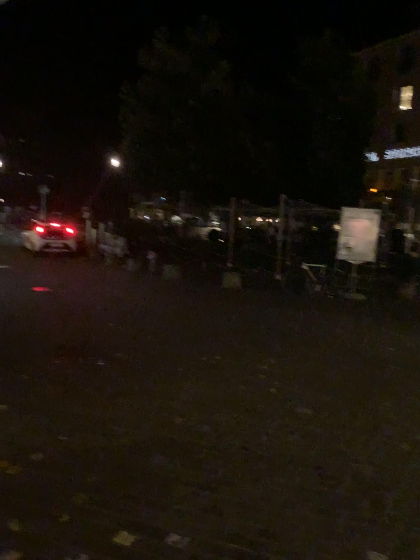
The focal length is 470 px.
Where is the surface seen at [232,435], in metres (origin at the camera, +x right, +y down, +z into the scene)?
(0.18, 1.26, 3.64)

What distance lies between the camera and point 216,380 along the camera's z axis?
4.98 meters

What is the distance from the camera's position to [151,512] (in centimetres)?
260

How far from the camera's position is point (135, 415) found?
12.9 ft

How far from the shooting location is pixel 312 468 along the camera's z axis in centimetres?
316

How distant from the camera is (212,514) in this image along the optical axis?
262 cm

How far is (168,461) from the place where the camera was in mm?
3174

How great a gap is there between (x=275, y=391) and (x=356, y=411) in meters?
0.81

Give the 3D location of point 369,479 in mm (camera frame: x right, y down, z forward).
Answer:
(1057, 1351, 3072)

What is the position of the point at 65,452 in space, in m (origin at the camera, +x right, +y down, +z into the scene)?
(-0.99, 1.24, 3.23)

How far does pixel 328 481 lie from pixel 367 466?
1.34 ft

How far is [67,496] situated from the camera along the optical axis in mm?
2703

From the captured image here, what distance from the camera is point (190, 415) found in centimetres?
400

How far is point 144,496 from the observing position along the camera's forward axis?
108 inches

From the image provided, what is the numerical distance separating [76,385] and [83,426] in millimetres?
1007
